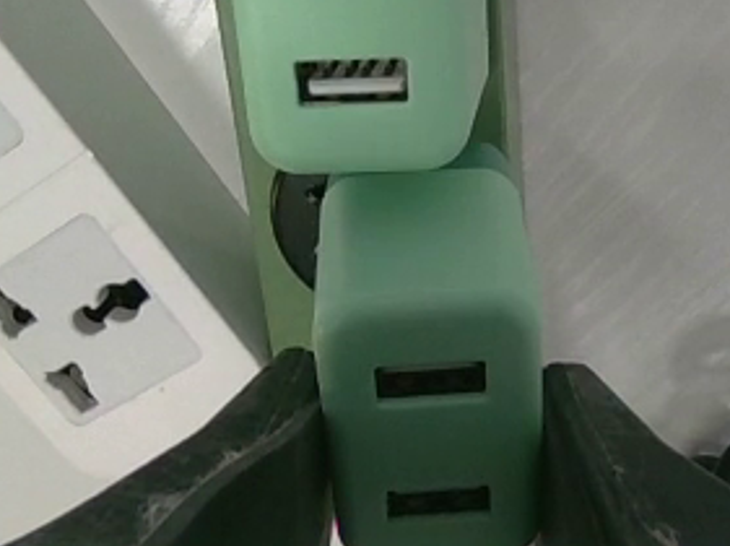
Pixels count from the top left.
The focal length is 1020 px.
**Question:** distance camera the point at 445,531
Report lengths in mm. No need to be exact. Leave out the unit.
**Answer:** 125

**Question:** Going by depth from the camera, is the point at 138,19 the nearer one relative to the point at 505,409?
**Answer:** No.

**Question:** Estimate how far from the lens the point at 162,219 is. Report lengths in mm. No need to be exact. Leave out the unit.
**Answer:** 183

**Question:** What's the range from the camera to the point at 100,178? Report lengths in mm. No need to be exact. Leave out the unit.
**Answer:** 176

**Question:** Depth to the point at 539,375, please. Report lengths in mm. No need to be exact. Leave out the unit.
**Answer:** 117

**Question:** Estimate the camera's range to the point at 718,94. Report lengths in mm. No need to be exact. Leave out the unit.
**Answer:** 180

